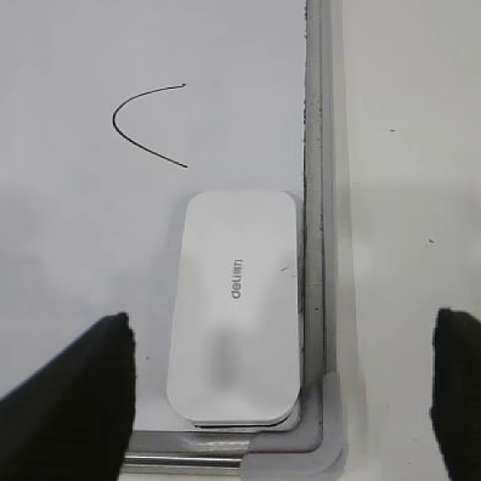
What distance separates the eraser located at (237, 304) from the camera in cm? Roughly is fine. Answer: 29 cm, roughly.
How about the eraser located at (237, 304), does it exceed 3 cm across? Answer: yes
